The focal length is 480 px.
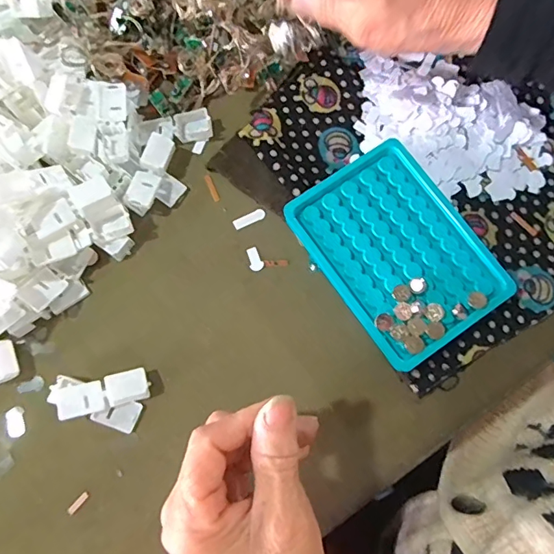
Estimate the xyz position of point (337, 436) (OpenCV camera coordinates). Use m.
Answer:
(0.039, 0.103, 0.307)

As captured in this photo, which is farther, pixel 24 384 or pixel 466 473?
pixel 466 473

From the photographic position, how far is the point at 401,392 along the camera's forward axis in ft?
1.028

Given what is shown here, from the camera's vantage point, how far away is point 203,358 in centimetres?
32.1

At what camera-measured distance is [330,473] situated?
0.301 m

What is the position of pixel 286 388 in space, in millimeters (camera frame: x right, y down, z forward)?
(6, 74, 315)

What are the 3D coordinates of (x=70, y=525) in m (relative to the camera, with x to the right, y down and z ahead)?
(-0.129, 0.155, 0.298)

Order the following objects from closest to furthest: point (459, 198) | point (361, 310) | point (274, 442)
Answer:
1. point (274, 442)
2. point (361, 310)
3. point (459, 198)

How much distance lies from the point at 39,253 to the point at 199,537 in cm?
20.8

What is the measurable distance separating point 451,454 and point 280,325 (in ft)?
0.568

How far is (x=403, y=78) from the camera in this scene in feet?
1.157

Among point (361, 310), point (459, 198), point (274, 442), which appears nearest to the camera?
point (274, 442)

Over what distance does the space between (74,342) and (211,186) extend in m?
0.144

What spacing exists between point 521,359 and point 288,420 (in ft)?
0.619

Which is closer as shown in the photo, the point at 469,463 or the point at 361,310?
the point at 361,310

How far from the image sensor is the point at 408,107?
0.345 meters

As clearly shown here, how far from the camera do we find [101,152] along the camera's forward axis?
0.329 metres

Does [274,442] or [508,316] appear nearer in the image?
[274,442]

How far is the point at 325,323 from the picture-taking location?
0.324m

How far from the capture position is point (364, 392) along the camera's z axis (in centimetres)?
31.4

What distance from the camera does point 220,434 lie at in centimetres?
22.1

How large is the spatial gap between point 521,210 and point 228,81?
0.230 meters

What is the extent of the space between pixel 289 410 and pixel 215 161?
200 millimetres
